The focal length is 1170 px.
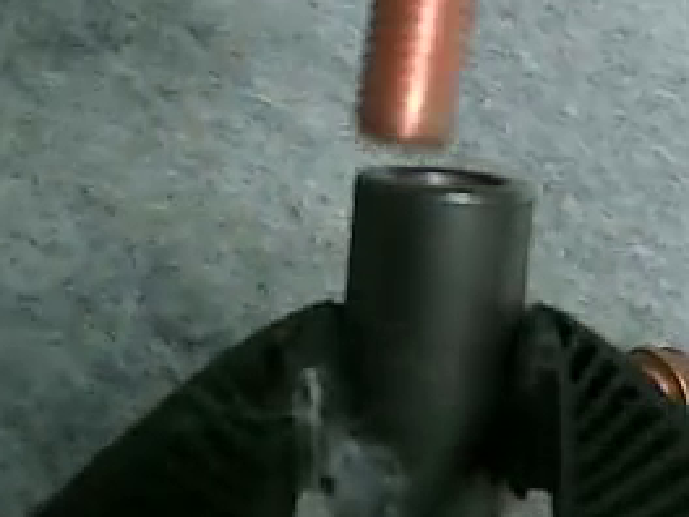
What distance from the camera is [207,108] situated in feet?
0.954

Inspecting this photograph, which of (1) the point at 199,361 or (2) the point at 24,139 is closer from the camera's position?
(1) the point at 199,361

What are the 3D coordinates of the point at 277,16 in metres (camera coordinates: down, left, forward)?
(-0.066, 0.019, 0.324)

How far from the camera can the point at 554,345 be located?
4.76 inches

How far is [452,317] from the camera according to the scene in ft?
0.391

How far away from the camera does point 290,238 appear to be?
0.890 feet

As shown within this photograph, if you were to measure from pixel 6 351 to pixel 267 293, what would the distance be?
2.11 inches

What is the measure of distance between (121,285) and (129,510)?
0.510 ft

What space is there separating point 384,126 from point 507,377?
0.096 ft

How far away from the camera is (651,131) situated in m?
0.341

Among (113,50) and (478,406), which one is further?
(113,50)

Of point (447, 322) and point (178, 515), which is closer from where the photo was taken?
point (178, 515)

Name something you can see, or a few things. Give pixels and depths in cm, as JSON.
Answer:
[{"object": "dark sleeve", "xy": [434, 270], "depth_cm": 11.9}]

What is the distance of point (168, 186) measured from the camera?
0.890 feet

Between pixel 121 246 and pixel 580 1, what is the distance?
0.634 feet

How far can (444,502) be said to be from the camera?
0.121m

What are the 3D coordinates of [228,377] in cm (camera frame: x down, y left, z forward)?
(1.1, 1.1, 11.6)

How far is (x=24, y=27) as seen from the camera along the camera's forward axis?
29.1 cm
